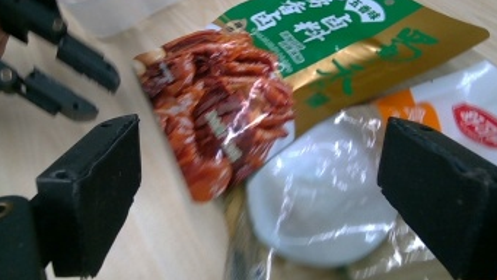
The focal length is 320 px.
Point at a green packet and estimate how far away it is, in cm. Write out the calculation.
Position in the image: (314, 45)
Endpoints: (165, 131), (415, 3)
Span in the image = sqrt((415 - 165)**2 + (131 - 3)**2) = 281 px
Physical span ~ 22.4 cm
Distance from the camera = focal length * physical span / span in the image = 320 * 22.4 / 281 = 25.5 cm
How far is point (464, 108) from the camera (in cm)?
20.3
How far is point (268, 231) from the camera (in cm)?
16.5
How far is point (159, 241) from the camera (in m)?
0.206
